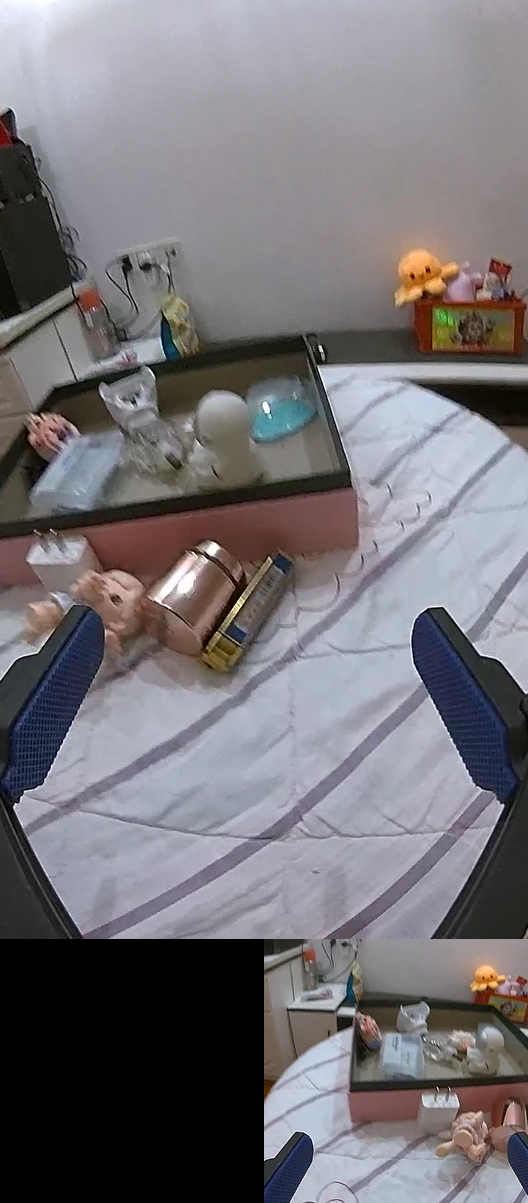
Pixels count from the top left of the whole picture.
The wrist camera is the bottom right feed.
The real width of the white plug charger at pixel (x=439, y=1111) is roughly four centimetres.
The picture puts the white plug charger at pixel (x=439, y=1111) at a depth of twenty-four centimetres.
